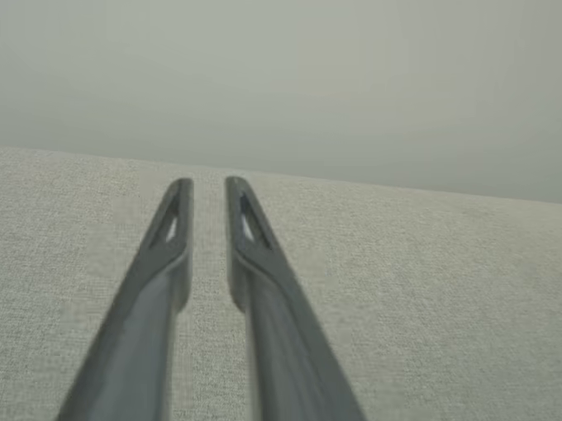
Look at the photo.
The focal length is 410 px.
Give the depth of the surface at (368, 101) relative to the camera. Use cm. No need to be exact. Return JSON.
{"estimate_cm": 69}
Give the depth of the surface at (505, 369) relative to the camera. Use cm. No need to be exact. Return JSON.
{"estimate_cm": 30}
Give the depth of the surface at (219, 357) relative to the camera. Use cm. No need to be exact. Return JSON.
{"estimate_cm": 24}
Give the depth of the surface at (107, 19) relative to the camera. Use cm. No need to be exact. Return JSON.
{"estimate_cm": 52}
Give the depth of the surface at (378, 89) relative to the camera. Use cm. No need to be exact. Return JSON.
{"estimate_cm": 68}
